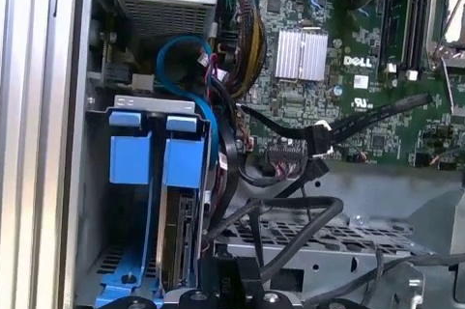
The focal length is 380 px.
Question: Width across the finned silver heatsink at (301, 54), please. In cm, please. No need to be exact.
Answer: Around 4cm across.

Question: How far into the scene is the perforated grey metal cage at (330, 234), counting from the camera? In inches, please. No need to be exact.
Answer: Its depth is about 13in.

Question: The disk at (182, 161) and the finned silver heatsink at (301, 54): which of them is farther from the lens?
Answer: That would be the finned silver heatsink.

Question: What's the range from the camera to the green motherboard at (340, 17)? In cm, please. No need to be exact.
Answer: The depth is 34cm.

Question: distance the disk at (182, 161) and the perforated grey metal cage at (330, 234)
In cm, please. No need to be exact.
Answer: I get 18cm.

